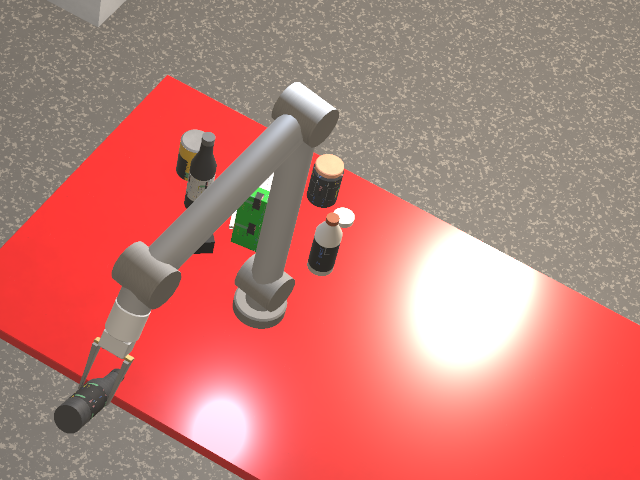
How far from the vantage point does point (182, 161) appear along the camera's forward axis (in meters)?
4.178

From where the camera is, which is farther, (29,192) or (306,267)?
(29,192)

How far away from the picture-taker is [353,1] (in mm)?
5777

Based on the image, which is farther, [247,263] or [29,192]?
[29,192]

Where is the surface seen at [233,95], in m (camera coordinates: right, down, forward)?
(-0.262, -0.437, 5.410)

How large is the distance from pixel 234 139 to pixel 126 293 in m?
0.989

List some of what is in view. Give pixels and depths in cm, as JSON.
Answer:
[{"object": "bottle", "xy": [325, 246], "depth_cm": 402.4}]

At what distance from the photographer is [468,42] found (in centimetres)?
574.4

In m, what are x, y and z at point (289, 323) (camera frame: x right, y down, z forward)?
(-0.068, 0.187, 4.000)

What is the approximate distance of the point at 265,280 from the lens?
3.881 metres

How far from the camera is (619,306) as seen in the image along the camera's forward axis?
16.824ft

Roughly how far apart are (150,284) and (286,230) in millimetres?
467

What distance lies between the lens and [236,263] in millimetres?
4085

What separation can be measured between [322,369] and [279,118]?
676mm

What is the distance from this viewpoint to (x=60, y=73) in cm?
534.6

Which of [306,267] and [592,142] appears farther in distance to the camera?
[592,142]

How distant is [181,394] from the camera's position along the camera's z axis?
12.553 ft

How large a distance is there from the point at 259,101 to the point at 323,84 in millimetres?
224
